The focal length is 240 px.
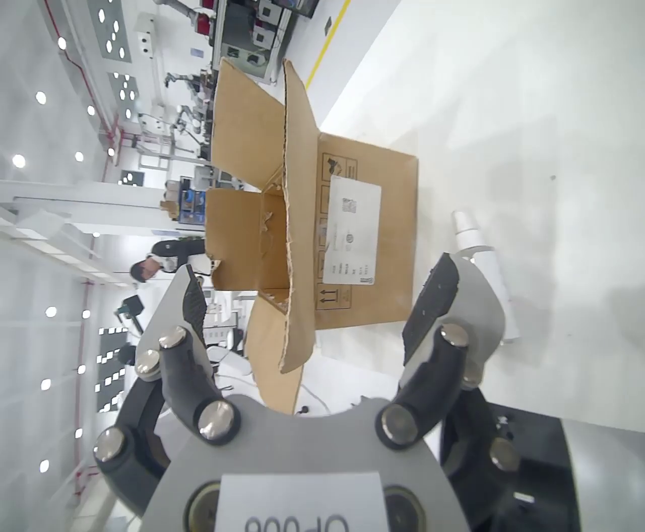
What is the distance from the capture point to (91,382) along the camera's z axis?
22.458 feet

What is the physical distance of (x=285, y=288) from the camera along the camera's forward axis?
0.555 meters

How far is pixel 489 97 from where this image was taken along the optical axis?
0.810 ft

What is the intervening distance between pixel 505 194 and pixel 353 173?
0.538ft

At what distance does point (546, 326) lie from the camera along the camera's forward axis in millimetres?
198

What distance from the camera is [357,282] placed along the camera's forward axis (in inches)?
11.82

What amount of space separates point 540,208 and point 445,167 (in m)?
0.124

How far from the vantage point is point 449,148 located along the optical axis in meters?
0.294

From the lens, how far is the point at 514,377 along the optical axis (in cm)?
22.0

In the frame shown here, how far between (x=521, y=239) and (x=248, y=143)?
366 mm

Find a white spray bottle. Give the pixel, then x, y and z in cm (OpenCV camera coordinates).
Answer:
(472, 243), at (16.0, -1.3, 24.0)

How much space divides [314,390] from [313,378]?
88mm

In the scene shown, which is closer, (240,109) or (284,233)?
(240,109)

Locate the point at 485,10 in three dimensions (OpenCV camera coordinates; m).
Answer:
(0.195, -0.281, 0.243)

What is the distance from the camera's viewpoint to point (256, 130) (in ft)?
1.099

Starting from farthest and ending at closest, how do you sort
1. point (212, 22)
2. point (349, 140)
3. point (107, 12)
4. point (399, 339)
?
point (107, 12), point (212, 22), point (399, 339), point (349, 140)

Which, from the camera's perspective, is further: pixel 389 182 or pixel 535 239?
pixel 389 182

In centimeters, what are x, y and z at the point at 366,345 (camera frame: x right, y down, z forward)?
(9.3, 16.3, 43.7)

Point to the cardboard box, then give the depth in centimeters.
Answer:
(398, 238), 32.5 centimeters
